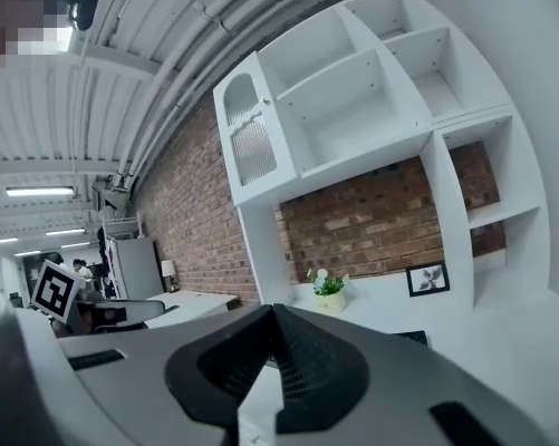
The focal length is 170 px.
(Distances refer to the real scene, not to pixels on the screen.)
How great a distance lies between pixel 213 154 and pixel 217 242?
0.701 m

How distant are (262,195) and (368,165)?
1.282ft

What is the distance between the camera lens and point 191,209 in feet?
4.837

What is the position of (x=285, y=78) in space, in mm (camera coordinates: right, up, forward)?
(32, 744, 713)

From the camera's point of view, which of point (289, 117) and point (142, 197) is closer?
point (289, 117)

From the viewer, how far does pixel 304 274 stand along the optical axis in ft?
2.892

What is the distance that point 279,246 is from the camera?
83.5 cm

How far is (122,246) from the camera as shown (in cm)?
174.1

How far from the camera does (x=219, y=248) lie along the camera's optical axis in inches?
50.02

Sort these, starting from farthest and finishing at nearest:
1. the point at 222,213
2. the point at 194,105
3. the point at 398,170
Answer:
the point at 194,105
the point at 222,213
the point at 398,170

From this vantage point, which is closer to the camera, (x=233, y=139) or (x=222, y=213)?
(x=233, y=139)

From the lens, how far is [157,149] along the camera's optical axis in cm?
194.1

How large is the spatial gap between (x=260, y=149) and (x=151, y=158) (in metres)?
2.493

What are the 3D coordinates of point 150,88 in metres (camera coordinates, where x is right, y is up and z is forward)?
(-1.125, 1.177, 1.010)

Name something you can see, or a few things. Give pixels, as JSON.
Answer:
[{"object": "keyboard", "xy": [412, 337]}]

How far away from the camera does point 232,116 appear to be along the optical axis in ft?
2.150

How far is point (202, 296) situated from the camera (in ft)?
4.372

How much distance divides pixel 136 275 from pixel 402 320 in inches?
105.36
